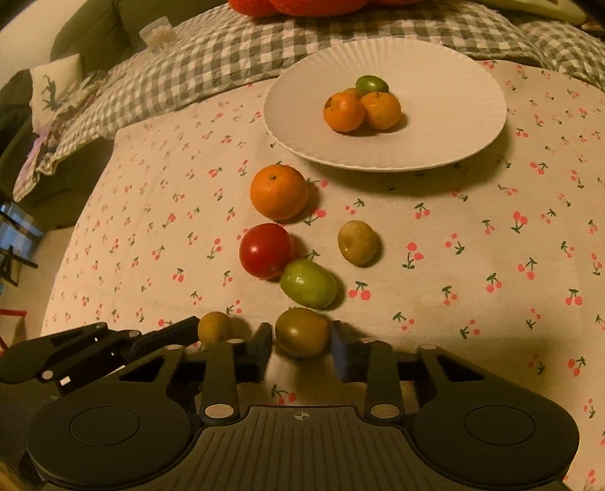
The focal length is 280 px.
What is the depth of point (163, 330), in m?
0.157
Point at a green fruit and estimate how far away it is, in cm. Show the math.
Position in the image: (305, 282)
Edges: (284, 270), (334, 299)
Size in the image = sqrt((334 - 284)**2 + (299 - 270)**2) = 58 px
Real size ~ 3.5 cm
Depth = focal length * real size / size in the image = 280 * 3.5 / 58 = 16.9 cm
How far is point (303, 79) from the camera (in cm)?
24.7
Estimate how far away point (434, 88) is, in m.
0.215
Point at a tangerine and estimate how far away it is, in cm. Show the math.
Position in the image: (278, 188)
Edges: (259, 212), (299, 172)
Size in the image = sqrt((299 - 259)**2 + (212 - 172)**2) = 57 px
Real size ~ 4.1 cm
Depth = focal length * real size / size in the image = 280 * 4.1 / 57 = 20.1 cm
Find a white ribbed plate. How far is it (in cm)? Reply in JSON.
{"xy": [452, 103], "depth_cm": 19.9}
